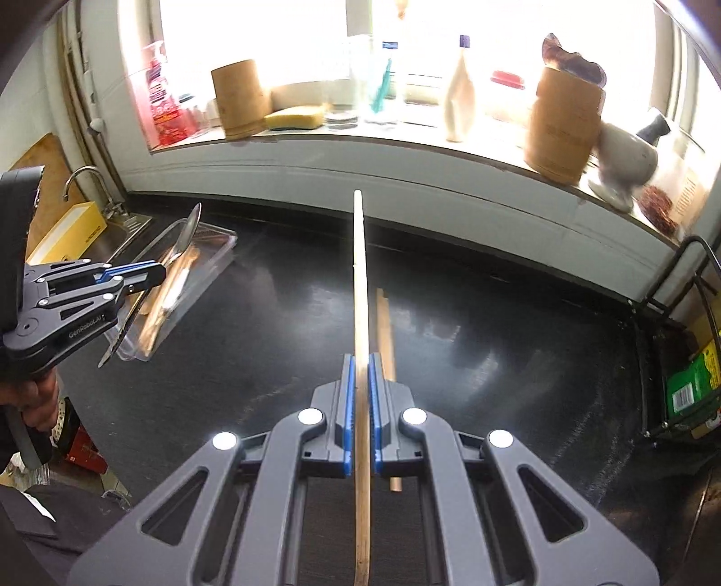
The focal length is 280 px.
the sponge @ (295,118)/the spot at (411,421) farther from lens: The sponge @ (295,118)
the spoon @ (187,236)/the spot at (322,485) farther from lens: The spot at (322,485)
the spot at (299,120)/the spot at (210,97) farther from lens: The spot at (210,97)
